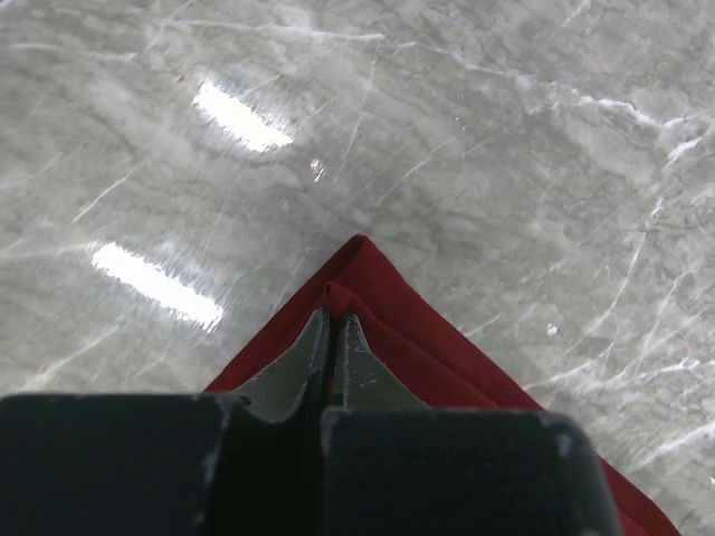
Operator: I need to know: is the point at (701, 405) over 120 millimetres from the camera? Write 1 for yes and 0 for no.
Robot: 1
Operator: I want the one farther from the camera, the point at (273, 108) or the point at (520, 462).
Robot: the point at (273, 108)
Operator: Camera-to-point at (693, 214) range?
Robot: ~244 millimetres
